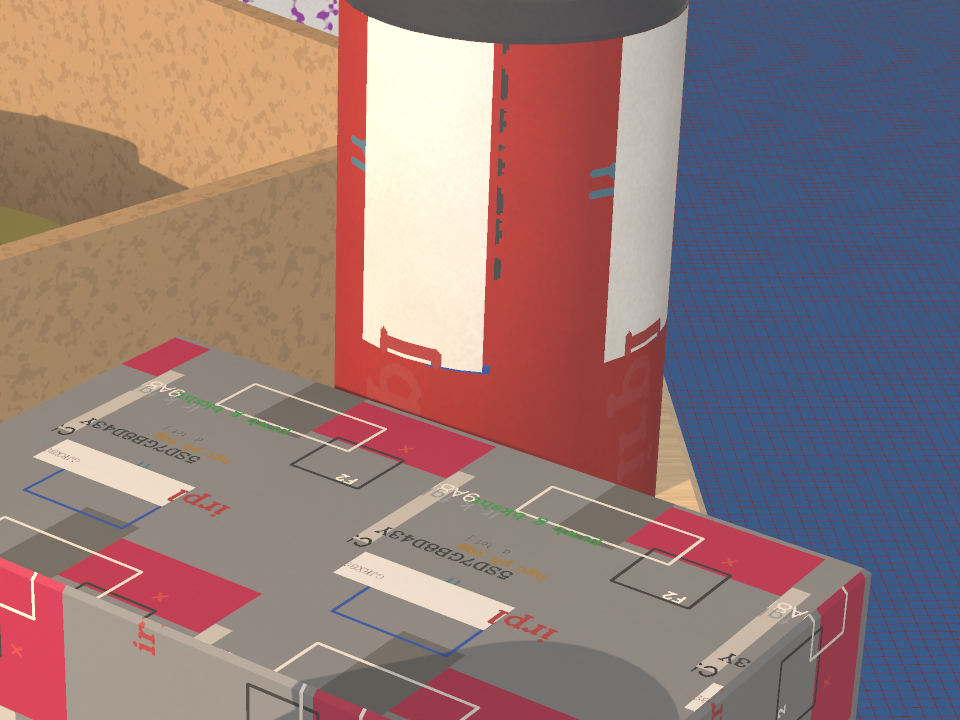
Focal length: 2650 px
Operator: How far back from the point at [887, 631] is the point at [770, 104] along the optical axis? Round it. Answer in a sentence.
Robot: The point at [770, 104] sits 108 cm further back.
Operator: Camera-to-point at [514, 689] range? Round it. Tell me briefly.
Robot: Roughly 32 cm from the viewpoint.
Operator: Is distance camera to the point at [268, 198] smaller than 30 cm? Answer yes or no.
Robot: no
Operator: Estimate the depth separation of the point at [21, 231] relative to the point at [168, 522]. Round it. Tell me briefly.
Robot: Just about 22 cm.
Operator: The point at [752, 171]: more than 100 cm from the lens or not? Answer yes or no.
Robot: yes
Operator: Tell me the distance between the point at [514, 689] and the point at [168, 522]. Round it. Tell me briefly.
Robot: Around 6 cm.
